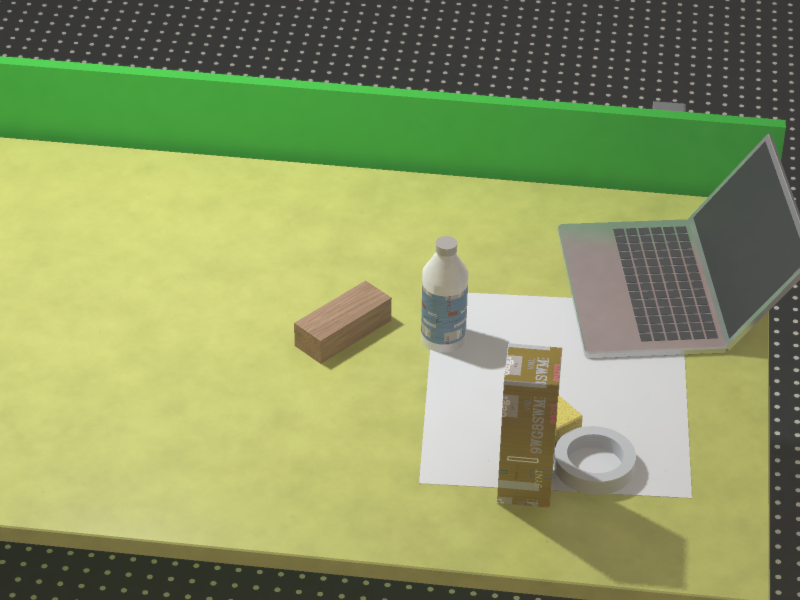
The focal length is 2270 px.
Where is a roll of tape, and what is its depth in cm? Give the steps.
Location: (594, 479)
Endpoints: (554, 460), (635, 460)
Size in the image = 635 - 554 = 81 px
Real size ≈ 10.8 cm
Depth = focal length · real size / size in the image = 2270 · 10.8 / 81 = 302.7 cm
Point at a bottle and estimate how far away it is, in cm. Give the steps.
Location: (444, 298)
Endpoints: (422, 293), (467, 295)
Size in the image = √((467 - 422)² + (295 - 293)²) = 45 px
Real size ≈ 6.3 cm
Depth = focal length · real size / size in the image = 2270 · 6.3 / 45 = 317.8 cm
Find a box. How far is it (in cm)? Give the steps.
Location: (529, 424)
Endpoints: (501, 423), (555, 427)
Size in the image = √((555 - 501)² + (427 - 423)²) = 54 px
Real size ≈ 6.9 cm
Depth = focal length · real size / size in the image = 2270 · 6.9 / 54 = 290.1 cm
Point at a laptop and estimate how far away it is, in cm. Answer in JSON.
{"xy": [687, 268], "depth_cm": 335.4}
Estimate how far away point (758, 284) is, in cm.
321.4
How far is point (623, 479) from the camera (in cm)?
299.8
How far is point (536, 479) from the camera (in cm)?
294.7
